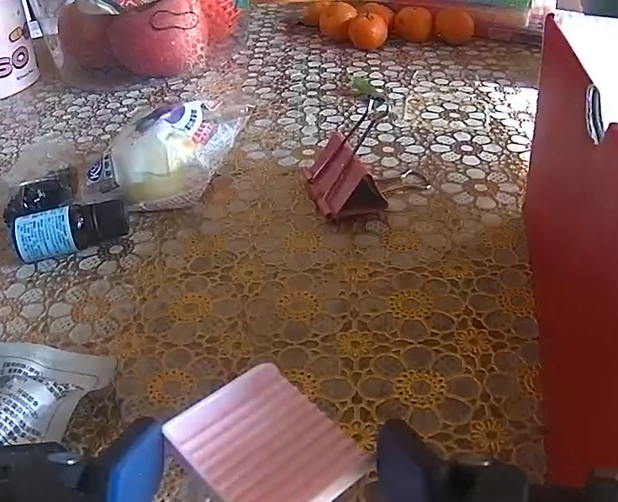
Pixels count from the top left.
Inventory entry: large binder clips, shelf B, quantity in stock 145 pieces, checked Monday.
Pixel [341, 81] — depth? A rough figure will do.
About 19 inches.
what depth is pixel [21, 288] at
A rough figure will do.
About 12 inches.
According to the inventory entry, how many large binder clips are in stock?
There are 145 pieces in stock.
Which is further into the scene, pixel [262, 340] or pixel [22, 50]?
Pixel [22, 50].
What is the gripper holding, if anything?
The gripper is holding a pink, ridged, rectangular object.
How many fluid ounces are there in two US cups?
Two US cups contain 16 US fluid ounces.
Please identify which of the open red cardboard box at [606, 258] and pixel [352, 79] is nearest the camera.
The open red cardboard box at [606, 258].
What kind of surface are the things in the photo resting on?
They are resting on a table with a lacy, flower-patterned covering.
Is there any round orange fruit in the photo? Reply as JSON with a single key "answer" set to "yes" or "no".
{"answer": "yes"}
